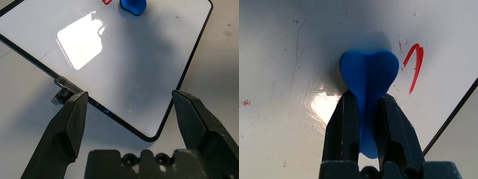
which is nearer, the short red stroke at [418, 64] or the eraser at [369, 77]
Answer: The eraser
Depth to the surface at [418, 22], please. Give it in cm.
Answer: 11.3 cm
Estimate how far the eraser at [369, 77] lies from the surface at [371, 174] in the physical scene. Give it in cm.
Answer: 5.5 cm
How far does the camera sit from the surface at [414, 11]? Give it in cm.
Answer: 10.9 cm
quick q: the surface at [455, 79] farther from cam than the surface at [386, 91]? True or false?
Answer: True
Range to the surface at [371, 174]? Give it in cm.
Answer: 6.7 cm
